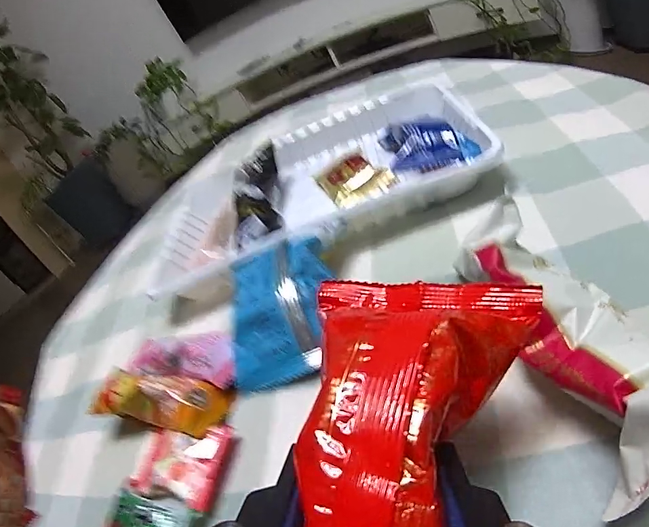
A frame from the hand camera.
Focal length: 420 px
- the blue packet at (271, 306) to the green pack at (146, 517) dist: 12.4 cm
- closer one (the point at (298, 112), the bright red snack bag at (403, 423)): The bright red snack bag at (403, 423)
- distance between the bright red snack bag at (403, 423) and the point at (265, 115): 223.8 cm
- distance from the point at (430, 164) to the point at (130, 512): 26.1 cm
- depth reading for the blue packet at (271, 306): 20.4 cm
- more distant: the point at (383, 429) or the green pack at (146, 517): The green pack at (146, 517)
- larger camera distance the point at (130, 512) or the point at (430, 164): The point at (430, 164)
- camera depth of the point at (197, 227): 38.6 cm
